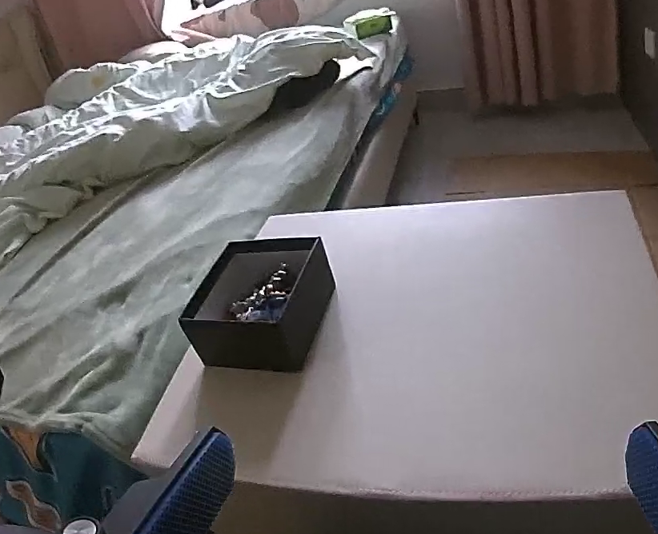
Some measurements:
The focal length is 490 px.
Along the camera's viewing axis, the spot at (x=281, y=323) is 38.7 cm out.
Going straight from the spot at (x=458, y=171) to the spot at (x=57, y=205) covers 118.0 cm.
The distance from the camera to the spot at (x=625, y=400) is 28.7 cm.
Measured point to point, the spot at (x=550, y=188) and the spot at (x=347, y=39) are 72.4 cm apart.
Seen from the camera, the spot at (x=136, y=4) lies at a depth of 183.8 cm.
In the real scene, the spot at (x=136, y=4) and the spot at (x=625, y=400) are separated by 226.8 cm, point to point.
